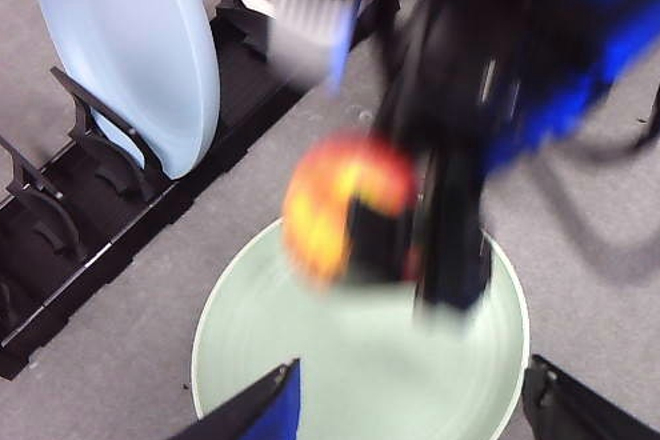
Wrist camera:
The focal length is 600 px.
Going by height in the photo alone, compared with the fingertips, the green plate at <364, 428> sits lower.
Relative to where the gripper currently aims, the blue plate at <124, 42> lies 200 mm left and 63 mm up.
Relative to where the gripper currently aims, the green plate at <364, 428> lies 28 mm left and 142 mm down.
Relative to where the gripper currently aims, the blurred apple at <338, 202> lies 27 mm left and 14 mm up.
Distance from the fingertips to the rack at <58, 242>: 397 mm.
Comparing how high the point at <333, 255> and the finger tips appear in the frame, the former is higher.
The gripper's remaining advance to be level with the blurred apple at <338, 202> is 93 mm.
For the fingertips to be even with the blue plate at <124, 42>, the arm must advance 332 mm.
